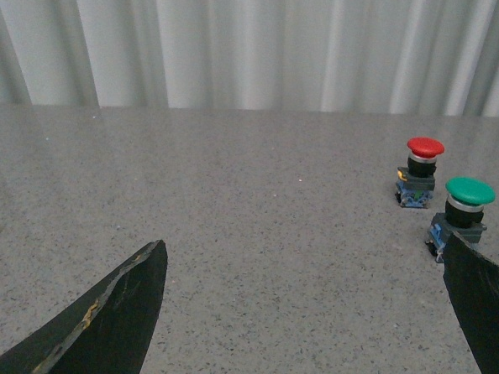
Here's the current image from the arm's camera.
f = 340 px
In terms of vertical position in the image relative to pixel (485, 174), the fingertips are further down.
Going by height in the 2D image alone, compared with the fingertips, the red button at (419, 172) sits higher.
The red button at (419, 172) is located 30.7cm from the end effector's fingertips.
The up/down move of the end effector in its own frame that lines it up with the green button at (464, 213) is 9.6cm down.
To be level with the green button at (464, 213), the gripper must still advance 14.9cm.
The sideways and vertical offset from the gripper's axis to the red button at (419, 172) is 15.6cm right and 10.8cm down.
